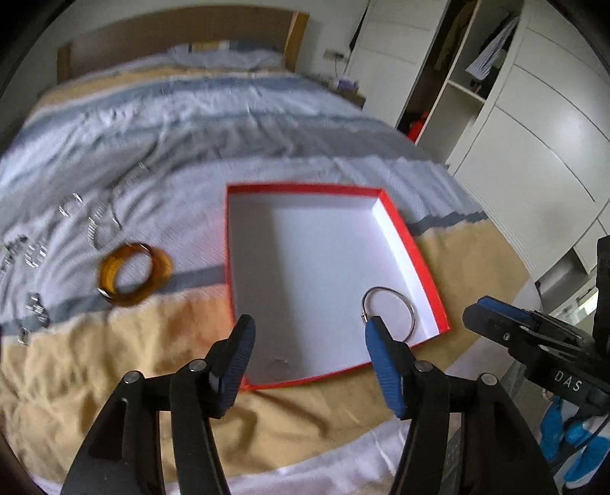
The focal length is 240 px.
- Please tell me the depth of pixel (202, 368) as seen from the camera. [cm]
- Estimated at 6.8 centimetres.
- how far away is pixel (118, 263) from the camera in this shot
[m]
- 0.192 metres or so.
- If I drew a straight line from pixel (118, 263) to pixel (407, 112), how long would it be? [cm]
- My estimate is 171.9 centimetres.
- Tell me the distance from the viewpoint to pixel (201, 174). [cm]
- Around 30.2 centimetres.
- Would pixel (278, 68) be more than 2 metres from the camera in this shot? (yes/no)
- No.
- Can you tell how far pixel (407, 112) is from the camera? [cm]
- Approximately 127.9 centimetres.
